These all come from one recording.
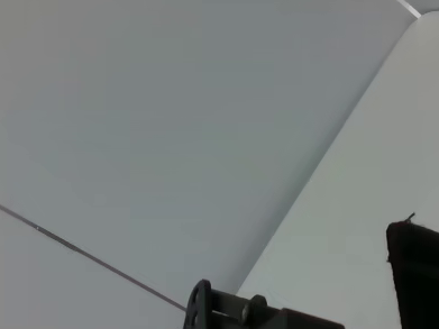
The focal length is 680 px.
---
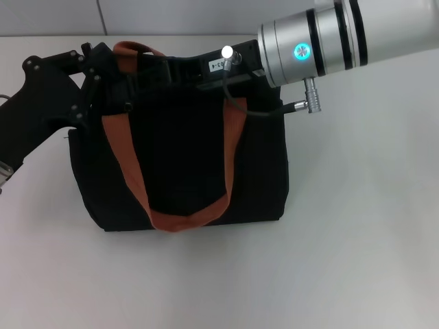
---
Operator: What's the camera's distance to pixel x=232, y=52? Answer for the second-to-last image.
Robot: about 69.6 cm
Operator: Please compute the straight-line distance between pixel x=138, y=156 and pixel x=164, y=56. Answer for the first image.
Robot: about 10.3 cm
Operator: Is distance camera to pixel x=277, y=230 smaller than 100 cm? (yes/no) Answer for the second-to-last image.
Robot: yes
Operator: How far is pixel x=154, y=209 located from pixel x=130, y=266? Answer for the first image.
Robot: about 6.4 cm
